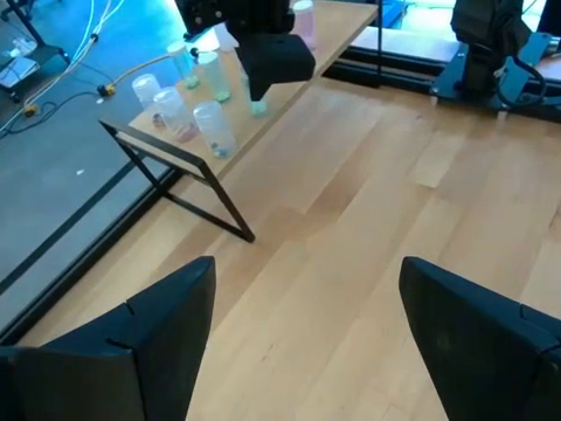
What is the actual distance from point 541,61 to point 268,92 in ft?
1.566

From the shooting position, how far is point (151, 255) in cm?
57.1

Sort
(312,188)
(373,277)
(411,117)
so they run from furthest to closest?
(411,117), (312,188), (373,277)

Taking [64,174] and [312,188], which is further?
[64,174]

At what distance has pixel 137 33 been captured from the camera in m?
3.193

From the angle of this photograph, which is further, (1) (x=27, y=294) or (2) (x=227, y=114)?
(1) (x=27, y=294)

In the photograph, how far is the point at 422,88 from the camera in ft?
2.151

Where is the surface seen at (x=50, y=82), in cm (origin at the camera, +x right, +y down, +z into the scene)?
(-185.5, -103.4, 299.6)

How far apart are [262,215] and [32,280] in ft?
5.592

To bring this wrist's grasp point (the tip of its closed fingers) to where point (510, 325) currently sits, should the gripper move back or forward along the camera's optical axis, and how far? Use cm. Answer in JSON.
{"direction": "back", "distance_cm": 4.4}

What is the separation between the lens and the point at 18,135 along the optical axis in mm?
2623

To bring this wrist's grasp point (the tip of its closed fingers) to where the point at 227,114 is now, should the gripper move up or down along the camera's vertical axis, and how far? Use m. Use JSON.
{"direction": "up", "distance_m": 0.148}

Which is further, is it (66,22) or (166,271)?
(66,22)

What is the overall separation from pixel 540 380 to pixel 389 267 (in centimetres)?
43.6

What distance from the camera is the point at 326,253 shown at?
0.510m

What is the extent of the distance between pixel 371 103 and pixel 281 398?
1.648ft

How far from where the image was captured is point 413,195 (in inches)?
21.15

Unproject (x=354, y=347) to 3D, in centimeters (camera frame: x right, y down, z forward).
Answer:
(8.4, 15.6, 42.8)

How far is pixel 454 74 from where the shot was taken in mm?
632

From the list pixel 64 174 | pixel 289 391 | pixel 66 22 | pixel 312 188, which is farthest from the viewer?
pixel 66 22

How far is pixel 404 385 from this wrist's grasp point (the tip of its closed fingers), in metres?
0.350

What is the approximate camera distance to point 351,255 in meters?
0.500

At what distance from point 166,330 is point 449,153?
57.7 centimetres

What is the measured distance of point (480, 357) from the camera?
0.070 m

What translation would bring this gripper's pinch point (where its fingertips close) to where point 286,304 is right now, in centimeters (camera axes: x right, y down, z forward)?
(0.0, 9.9, 36.8)

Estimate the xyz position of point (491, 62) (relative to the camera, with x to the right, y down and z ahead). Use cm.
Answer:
(31.4, -22.0, 56.7)

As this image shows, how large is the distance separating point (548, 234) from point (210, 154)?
1.381 feet
